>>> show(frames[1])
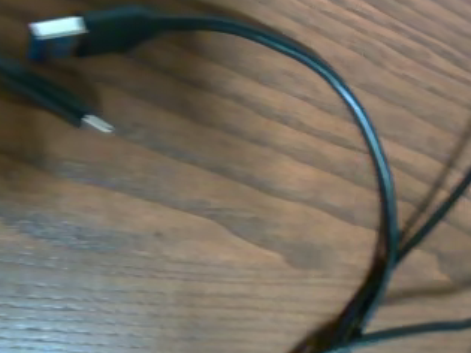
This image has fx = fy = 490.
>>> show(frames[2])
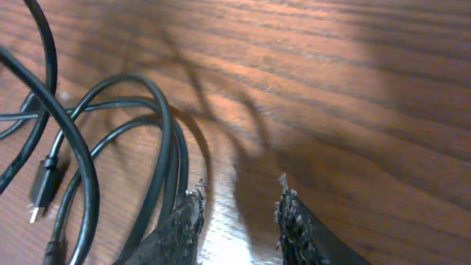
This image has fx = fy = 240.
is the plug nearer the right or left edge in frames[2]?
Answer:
Left.
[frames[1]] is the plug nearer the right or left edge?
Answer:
Left.
